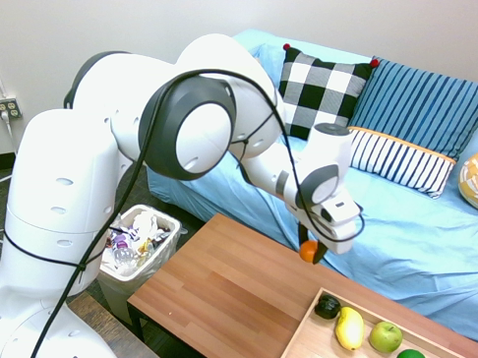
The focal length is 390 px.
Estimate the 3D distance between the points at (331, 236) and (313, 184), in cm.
17.4
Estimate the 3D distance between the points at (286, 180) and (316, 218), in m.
0.189
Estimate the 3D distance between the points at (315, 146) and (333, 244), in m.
0.225
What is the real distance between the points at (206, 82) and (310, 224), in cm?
58.8
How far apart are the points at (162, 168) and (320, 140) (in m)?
0.446
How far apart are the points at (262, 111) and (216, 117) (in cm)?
14.4
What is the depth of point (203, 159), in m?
0.395
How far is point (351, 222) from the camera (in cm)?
81.6
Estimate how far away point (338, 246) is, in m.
0.833
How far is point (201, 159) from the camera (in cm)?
39.4
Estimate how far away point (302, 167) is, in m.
0.719
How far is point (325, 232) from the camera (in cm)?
85.6
